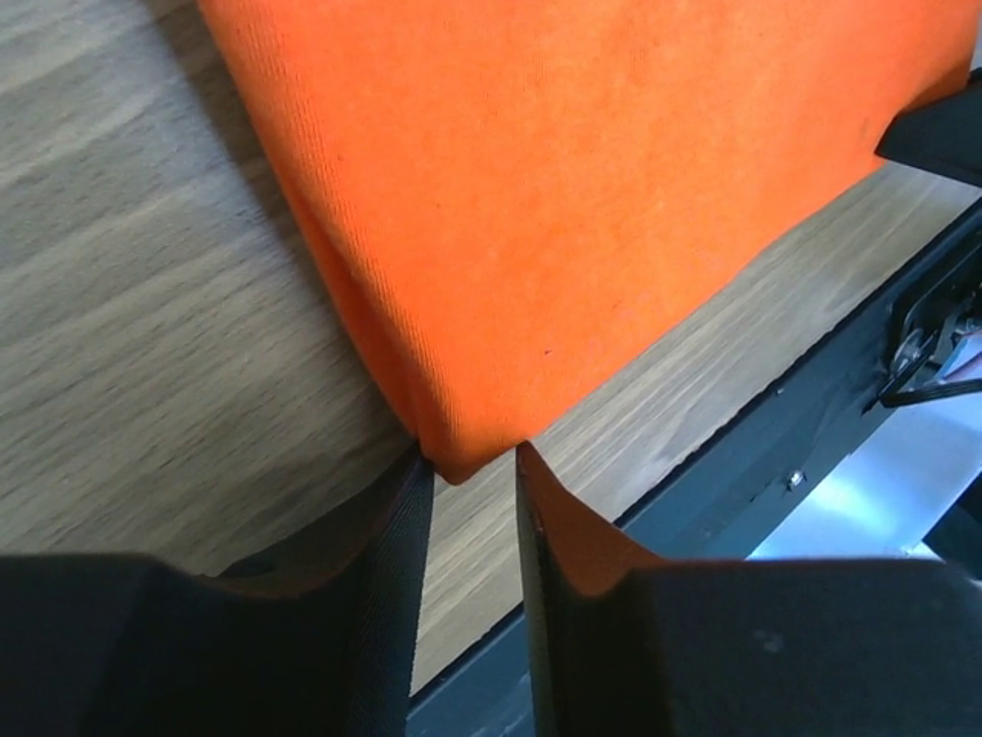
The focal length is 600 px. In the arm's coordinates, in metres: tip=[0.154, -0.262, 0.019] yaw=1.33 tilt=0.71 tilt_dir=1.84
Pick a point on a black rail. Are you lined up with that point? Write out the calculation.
Black rail: at (798, 446)
Going straight down, the gripper lands at: (469, 451)
Error right in the picture ≈ 0.215 m
Error up in the picture ≈ -0.104 m
Picture right, in the arm's axes = (cos(yaw), sin(yaw)) = (cos(1.33), sin(1.33)) = (0.238, 0.971)
Picture up, in the arm's axes = (-sin(yaw), cos(yaw)) = (-0.971, 0.238)
Move = error right × picture right + error up × picture up = 0.215 × (0.238, 0.971) + (-0.104) × (-0.971, 0.238) = (0.152, 0.184) m
Goal = tip + move = (0.154, -0.262) + (0.152, 0.184) = (0.306, -0.078) m
Distance to move = √(0.152² + 0.184²) = 0.239 m
Lined up (within 0.02 m)? 0.239 ≥ 0.02, so no
